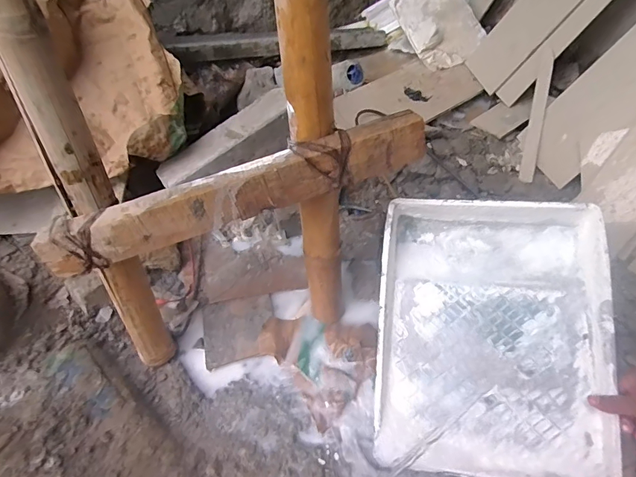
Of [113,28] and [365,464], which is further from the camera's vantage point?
[113,28]

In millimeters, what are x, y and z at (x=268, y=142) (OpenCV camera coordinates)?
(-98, -190, 831)

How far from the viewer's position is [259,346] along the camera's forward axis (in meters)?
0.698

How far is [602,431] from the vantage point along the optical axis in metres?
0.508

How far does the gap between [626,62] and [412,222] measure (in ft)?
1.585

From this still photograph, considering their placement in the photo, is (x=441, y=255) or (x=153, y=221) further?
(x=441, y=255)

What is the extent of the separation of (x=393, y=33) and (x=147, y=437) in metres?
1.119

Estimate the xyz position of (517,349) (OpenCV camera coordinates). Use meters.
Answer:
(0.271, 0.151, 0.569)

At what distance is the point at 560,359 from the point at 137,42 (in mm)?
872

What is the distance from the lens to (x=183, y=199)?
0.475 m

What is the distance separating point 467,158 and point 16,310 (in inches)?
34.79

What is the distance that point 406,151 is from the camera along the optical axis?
521mm

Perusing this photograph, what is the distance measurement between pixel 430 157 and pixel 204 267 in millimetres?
496

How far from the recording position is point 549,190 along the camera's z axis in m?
0.826

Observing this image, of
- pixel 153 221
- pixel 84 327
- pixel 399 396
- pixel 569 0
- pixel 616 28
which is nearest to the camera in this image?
pixel 153 221

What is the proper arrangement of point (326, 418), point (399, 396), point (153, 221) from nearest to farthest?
point (153, 221), point (399, 396), point (326, 418)

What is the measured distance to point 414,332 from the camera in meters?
0.602

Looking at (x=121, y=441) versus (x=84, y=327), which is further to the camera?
(x=84, y=327)

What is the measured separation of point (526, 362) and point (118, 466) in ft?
1.858

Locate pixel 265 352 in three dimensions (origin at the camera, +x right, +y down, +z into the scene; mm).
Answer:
(-86, 187, 689)

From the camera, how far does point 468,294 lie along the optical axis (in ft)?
2.005

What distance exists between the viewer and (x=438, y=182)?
0.842 metres

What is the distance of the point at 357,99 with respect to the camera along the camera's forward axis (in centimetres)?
91.7
